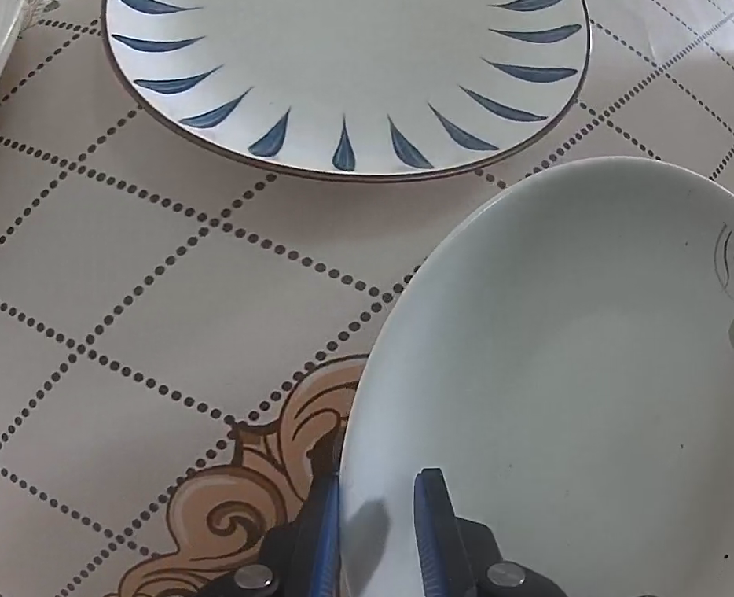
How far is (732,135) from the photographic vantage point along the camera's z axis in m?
0.198

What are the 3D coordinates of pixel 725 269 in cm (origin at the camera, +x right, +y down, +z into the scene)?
(13.3, -1.5, 14.3)

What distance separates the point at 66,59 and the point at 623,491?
272 millimetres

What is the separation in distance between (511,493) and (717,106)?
0.235 metres

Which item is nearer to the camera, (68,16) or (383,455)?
(383,455)

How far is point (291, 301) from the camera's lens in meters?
0.155

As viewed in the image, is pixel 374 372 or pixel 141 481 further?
pixel 141 481

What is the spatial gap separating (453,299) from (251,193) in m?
0.079

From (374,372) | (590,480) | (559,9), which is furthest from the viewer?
(559,9)

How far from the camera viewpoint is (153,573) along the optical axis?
137 mm

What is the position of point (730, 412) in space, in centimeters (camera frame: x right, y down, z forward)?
(14.2, 4.0, 14.4)

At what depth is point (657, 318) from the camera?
0.145m

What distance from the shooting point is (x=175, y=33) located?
5.95 inches

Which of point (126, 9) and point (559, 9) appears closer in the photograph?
point (126, 9)

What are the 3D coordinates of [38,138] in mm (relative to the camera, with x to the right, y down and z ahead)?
(-127, -67, 149)

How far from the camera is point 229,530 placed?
0.469 ft

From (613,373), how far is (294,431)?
107 millimetres

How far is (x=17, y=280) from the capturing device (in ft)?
0.467

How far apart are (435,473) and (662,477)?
0.331 feet

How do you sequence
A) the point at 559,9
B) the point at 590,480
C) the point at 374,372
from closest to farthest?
the point at 374,372 < the point at 590,480 < the point at 559,9

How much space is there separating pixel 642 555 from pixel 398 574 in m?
0.096

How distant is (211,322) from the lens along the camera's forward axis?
0.495 feet

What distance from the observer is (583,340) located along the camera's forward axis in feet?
0.461
